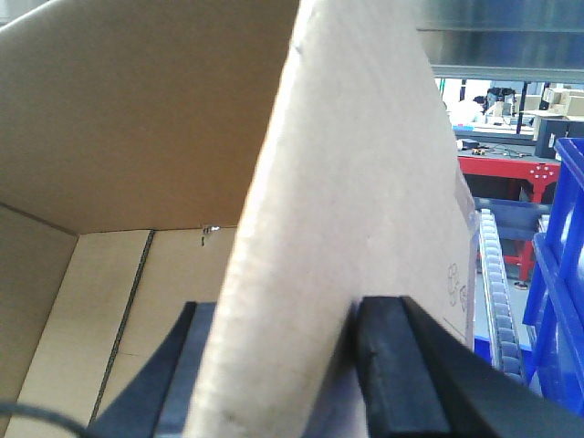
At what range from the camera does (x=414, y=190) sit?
0.156m

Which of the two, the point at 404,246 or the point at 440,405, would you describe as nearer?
the point at 440,405

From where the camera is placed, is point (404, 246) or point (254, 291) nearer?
point (254, 291)

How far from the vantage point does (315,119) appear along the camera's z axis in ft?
0.306

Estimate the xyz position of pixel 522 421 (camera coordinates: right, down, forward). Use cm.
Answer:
(3.0, 2.9, 6.0)

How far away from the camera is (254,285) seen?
0.075m

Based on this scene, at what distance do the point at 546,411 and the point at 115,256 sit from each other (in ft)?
1.379

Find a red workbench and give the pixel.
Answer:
(506, 170)

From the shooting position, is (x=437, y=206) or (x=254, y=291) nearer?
(x=254, y=291)

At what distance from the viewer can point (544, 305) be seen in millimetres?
665

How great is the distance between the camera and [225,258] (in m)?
0.400

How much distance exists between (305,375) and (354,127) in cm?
5.8

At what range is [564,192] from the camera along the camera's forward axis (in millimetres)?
560

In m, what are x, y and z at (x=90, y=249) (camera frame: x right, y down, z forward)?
(-0.197, 0.045, 0.446)

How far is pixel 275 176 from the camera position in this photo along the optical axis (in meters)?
0.083

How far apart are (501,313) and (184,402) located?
0.859 meters

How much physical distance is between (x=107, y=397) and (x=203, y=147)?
8.66 inches

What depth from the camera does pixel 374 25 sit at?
122 mm
